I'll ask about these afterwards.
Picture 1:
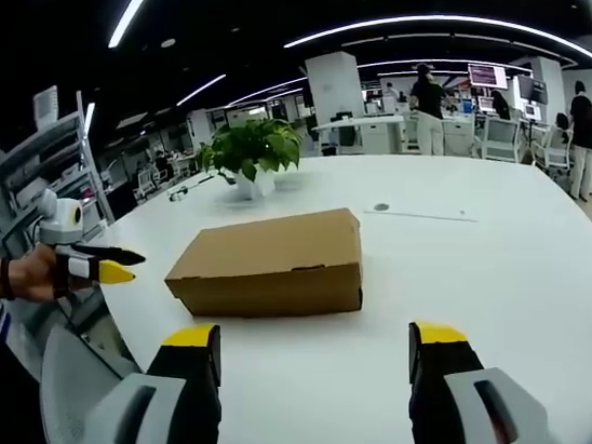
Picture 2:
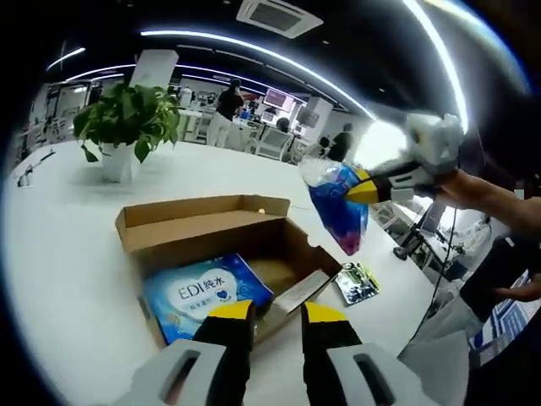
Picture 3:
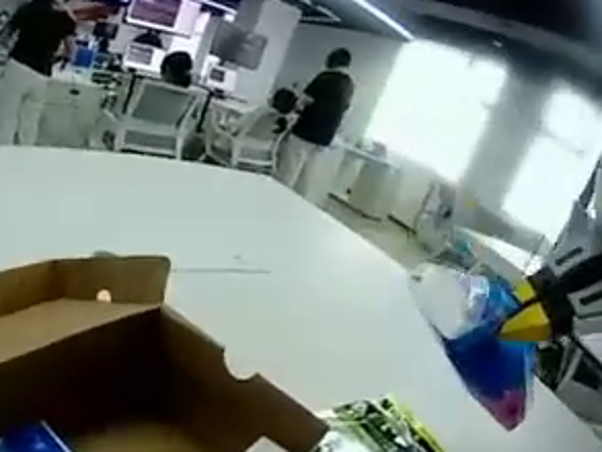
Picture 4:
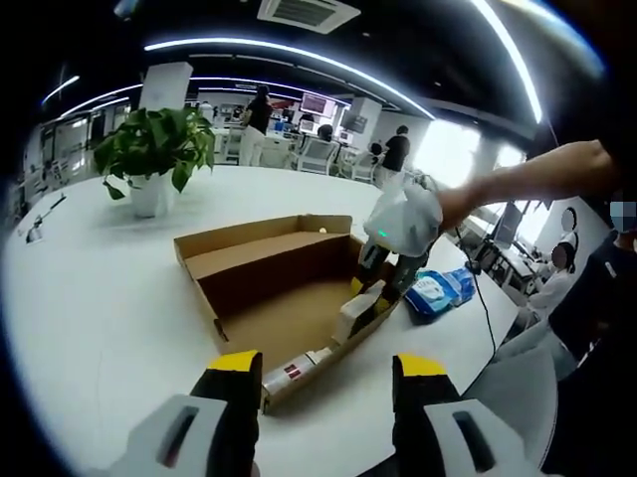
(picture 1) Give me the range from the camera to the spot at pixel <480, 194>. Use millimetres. 485 mm
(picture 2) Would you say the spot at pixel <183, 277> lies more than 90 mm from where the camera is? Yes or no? yes
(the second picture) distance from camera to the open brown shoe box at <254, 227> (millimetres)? 306 mm
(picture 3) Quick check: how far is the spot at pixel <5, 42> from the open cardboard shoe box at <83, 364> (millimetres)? 2695 mm
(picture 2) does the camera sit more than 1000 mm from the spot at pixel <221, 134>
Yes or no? yes
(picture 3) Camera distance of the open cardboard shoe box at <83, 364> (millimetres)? 245 mm
